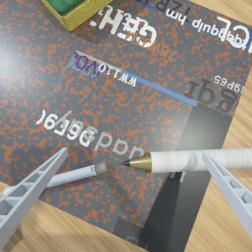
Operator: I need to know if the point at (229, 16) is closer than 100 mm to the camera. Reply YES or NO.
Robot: NO
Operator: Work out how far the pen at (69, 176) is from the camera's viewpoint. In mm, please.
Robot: 143 mm
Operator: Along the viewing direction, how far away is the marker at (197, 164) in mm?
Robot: 132 mm
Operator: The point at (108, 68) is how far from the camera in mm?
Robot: 164 mm
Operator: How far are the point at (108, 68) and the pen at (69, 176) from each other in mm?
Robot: 102 mm
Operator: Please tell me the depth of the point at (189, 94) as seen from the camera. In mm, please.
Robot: 157 mm
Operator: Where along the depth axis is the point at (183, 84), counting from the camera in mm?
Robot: 159 mm
